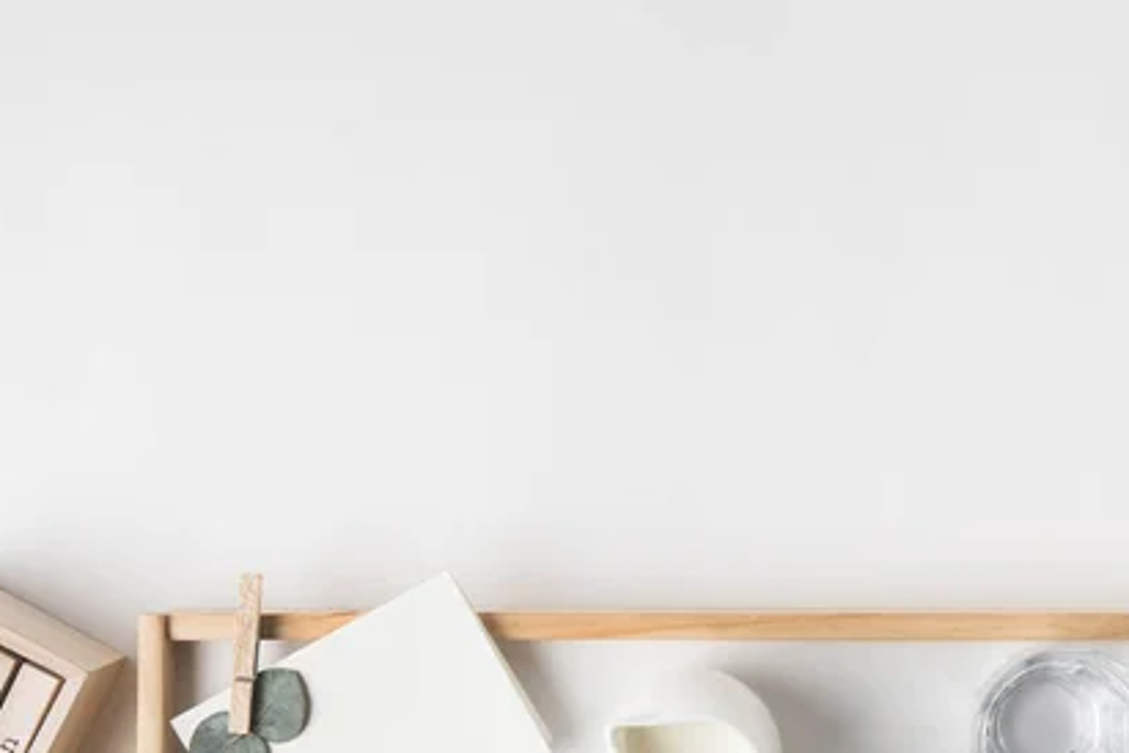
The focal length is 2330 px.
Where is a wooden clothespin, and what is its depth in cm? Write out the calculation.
Pixel: (245, 652)
Edges: (237, 732), (251, 575)
Size in the image = sqrt((251 - 237)**2 + (732 - 575)**2) = 158 px
Real size ~ 7.2 cm
Depth = focal length * real size / size in the image = 2330 * 7.2 / 158 = 106.2 cm
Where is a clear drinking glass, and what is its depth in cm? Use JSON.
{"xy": [1072, 748], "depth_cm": 107.3}
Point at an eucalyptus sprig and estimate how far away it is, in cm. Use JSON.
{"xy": [265, 732], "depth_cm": 106.3}
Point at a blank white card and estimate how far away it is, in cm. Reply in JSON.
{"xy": [383, 735], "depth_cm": 106.5}
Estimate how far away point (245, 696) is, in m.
1.058
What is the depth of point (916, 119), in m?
1.088
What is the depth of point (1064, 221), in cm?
108.7
